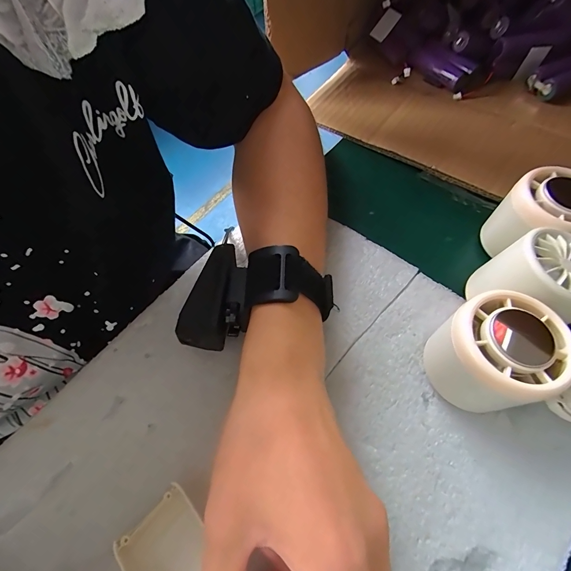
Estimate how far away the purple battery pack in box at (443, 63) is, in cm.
34.1
